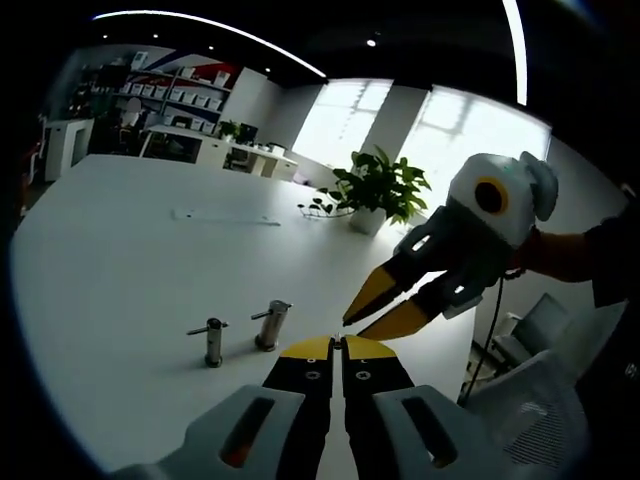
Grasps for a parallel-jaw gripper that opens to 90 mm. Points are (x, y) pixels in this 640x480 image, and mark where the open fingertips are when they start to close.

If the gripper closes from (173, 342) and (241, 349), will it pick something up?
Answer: Yes

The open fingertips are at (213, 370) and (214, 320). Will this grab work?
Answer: Yes

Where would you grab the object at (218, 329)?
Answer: [[181, 345], [232, 341]]

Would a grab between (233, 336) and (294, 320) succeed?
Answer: Yes

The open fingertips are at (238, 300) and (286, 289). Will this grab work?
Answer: No

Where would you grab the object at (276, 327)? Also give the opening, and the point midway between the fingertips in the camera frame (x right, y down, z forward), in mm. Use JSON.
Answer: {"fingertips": [[231, 329], [294, 322]], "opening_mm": 75, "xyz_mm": [-72, 87, 205]}

